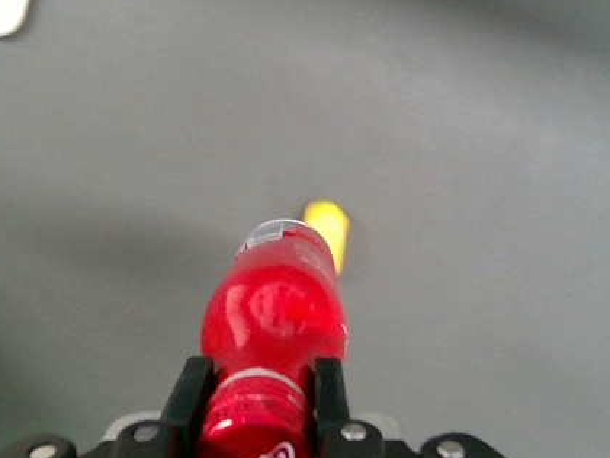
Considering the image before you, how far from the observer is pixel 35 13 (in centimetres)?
60.0

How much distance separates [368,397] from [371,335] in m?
0.077

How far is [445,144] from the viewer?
0.612 meters

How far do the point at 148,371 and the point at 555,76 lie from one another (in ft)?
1.867

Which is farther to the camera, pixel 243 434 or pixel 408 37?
pixel 408 37

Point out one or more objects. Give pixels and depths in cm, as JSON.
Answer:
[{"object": "coke bottle", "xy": [275, 310], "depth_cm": 15.1}]

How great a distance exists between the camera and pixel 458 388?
663 millimetres

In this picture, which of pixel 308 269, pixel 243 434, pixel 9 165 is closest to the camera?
pixel 243 434

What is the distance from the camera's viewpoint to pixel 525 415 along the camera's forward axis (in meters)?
0.666

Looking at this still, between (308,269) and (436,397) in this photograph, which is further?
(436,397)

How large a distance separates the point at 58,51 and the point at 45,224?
0.198m

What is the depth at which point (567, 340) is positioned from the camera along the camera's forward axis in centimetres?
64.8

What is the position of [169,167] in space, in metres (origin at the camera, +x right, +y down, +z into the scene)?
(-0.154, -0.069, 0.627)

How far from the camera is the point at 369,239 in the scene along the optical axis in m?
0.634

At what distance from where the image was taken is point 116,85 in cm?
61.2

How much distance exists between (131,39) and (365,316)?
0.406 m

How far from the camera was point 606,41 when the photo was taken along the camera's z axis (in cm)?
58.7

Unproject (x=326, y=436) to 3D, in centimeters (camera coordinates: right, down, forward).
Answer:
(0.4, 4.0, 11.0)
